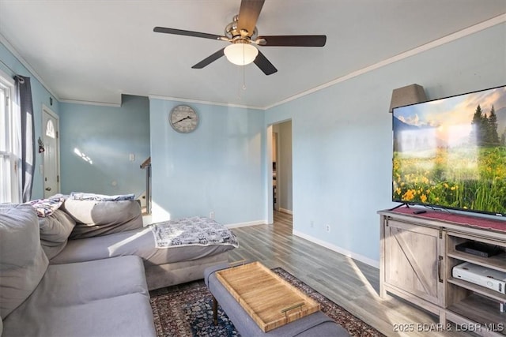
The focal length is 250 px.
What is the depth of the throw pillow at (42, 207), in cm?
221.4
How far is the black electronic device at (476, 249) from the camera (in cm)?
179.5
